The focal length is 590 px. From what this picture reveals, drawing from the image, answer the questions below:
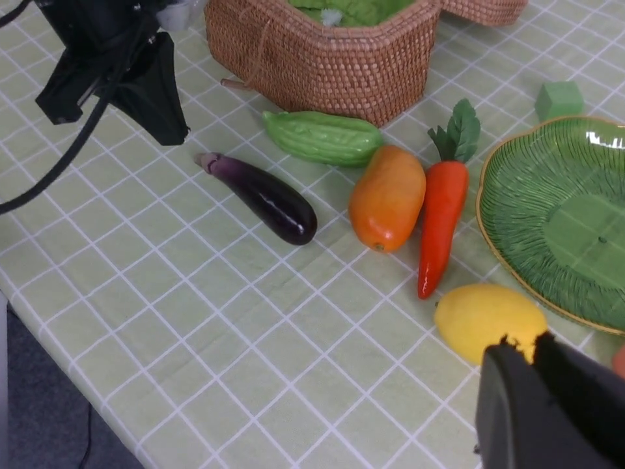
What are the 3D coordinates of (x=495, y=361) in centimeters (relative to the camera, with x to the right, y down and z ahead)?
(3.1, 2.2, 10.2)

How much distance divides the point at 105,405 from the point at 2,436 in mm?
207

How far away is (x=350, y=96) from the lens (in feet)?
1.981

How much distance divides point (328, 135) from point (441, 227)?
146 mm

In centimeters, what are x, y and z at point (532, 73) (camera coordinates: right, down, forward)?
(26.2, -19.3, 72.2)

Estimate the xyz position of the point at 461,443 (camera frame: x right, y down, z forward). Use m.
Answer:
(0.114, 0.161, 0.457)

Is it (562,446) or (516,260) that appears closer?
(562,446)

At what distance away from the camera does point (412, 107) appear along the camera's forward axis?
684 mm

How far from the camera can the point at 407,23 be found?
56.9 centimetres

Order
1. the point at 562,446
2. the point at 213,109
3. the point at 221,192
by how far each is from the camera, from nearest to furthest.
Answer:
the point at 562,446, the point at 221,192, the point at 213,109

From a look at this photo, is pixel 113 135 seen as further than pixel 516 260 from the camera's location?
Yes

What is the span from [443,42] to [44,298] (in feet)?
1.827

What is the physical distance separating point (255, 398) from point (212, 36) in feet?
1.423

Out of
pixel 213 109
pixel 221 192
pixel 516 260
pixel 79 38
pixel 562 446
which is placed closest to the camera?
pixel 562 446

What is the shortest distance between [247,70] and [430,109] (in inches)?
8.45

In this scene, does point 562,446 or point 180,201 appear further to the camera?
point 180,201

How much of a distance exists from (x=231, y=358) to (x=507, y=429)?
1.423ft

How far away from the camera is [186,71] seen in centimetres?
73.1

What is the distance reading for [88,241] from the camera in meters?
0.576

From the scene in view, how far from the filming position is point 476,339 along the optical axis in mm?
457

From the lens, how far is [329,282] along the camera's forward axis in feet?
1.790

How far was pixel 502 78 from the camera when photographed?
715 mm

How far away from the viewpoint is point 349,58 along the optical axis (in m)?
0.566
